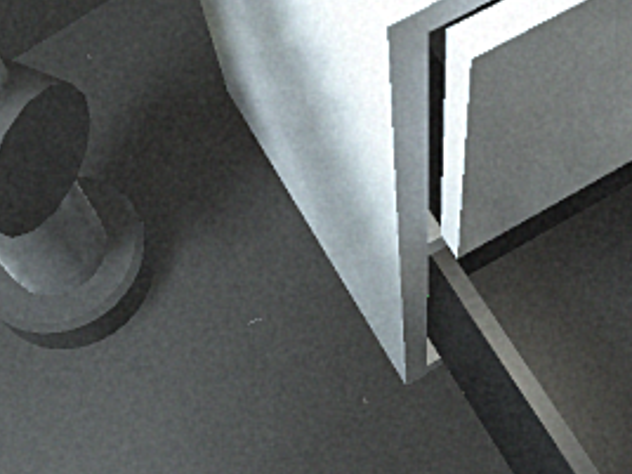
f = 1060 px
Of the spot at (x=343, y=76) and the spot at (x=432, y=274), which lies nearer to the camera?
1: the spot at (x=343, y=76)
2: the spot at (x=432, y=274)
1
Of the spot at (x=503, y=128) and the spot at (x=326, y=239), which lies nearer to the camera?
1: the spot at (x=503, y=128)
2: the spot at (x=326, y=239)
1
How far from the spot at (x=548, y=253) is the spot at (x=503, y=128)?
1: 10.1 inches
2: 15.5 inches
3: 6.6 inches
1
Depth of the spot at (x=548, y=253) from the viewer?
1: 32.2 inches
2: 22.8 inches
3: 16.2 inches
2
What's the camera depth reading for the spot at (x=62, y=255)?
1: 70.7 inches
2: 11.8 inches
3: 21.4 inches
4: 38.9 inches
3
